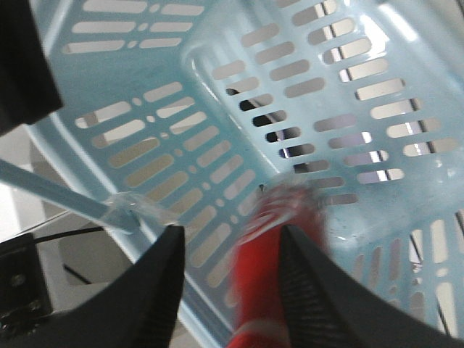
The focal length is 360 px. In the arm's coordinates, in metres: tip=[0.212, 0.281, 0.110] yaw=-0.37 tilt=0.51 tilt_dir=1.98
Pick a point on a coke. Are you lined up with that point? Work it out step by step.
Coke: pixel (264, 275)
Where the gripper would land: (287, 215)
Offset right in the picture: about 0.000 m
Offset up in the picture: about -0.019 m
Picture right, in the arm's axes = (cos(yaw), sin(yaw)) = (cos(-0.37), sin(-0.37)) = (0.932, -0.362)
Picture up, in the arm's axes = (-sin(yaw), cos(yaw)) = (0.362, 0.932)
Move = offset right * picture right + offset up * picture up = 0.000 * (0.932, -0.362) + (-0.019) * (0.362, 0.932) = (-0.007, -0.018) m
Goal = tip + move = (0.212, 0.281) + (-0.007, -0.018) = (0.205, 0.263) m
Length of the move = sqrt((-0.007)^2 + (-0.018)^2) = 0.019 m
Lined up (within 0.02 m)? 0.019 < 0.02, so yes
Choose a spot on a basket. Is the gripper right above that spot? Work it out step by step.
Basket: pixel (146, 87)
Where the gripper would land: (287, 215)
Offset right in the picture: about -0.141 m
Offset up in the picture: about 0.093 m
Picture right, in the arm's axes = (cos(yaw), sin(yaw)) = (cos(-0.37), sin(-0.37)) = (0.932, -0.362)
Picture up, in the arm's axes = (-sin(yaw), cos(yaw)) = (0.362, 0.932)
Move = offset right * picture right + offset up * picture up = -0.141 * (0.932, -0.362) + 0.093 * (0.362, 0.932) = (-0.098, 0.138) m
Goal = tip + move = (0.212, 0.281) + (-0.098, 0.138) = (0.114, 0.419) m
Length of the move = sqrt((-0.098)^2 + 0.138^2) = 0.169 m
Lined up (within 0.02 m)? 0.169 >= 0.02, so no
